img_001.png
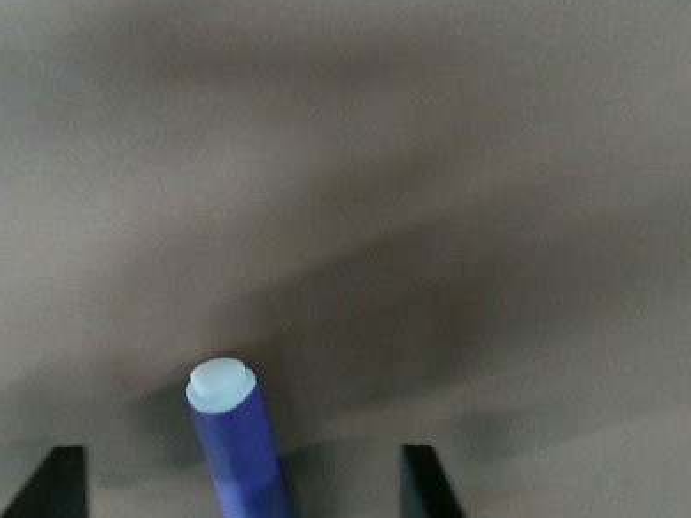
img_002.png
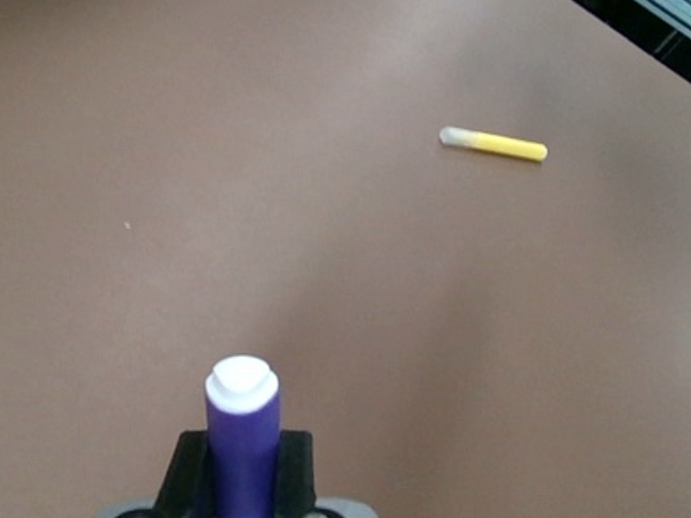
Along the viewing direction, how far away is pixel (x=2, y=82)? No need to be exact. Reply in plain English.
Pixel (x=2, y=82) sits 436mm from the camera.
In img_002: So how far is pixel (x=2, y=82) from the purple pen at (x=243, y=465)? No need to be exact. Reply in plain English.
Measured in 3D, the distance from pixel (x=2, y=82) to the purple pen at (x=243, y=465) is 393mm.
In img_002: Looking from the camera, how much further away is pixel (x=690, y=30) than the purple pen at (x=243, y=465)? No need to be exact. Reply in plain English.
Relative to the purple pen at (x=243, y=465), pixel (x=690, y=30) is further back by 1720mm.
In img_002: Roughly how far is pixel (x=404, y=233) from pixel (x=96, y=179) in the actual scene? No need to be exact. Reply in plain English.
A string stretched from pixel (x=404, y=233) to pixel (x=96, y=179) would measure 240mm.
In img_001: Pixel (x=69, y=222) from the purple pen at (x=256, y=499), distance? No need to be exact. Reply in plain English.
The estimated distance from the purple pen at (x=256, y=499) to pixel (x=69, y=222) is 73mm.
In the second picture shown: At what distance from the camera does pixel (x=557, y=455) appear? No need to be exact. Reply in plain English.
The range from the camera to pixel (x=557, y=455) is 473mm.
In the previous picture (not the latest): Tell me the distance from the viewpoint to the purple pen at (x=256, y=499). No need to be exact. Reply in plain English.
From where the picture was taken, the purple pen at (x=256, y=499) is about 154mm away.
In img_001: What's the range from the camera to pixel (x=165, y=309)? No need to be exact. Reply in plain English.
The distance from the camera to pixel (x=165, y=309) is 142mm.
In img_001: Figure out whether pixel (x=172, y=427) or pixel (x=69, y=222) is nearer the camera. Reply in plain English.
When pixel (x=69, y=222) and pixel (x=172, y=427) are compared by distance to the camera, the closer is pixel (x=69, y=222).
